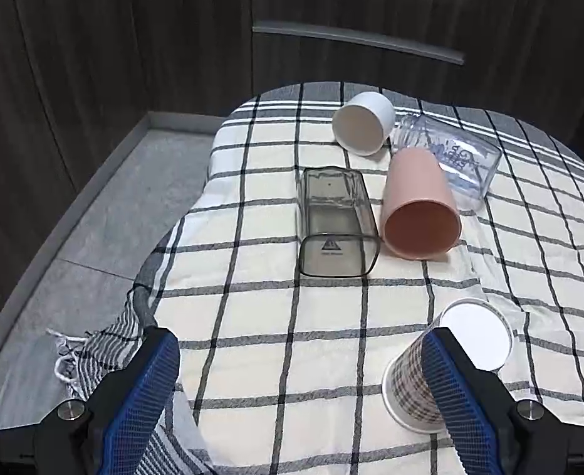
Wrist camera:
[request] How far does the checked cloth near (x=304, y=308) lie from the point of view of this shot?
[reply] About 32.1 cm
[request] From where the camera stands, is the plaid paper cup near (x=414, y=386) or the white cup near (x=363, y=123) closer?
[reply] The plaid paper cup
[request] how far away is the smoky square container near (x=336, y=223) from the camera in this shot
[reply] About 38.0 cm
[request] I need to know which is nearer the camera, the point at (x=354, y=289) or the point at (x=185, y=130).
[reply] The point at (x=354, y=289)
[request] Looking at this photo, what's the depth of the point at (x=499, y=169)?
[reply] About 46.8 cm
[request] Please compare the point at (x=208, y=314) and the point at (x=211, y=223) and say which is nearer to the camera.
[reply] The point at (x=208, y=314)
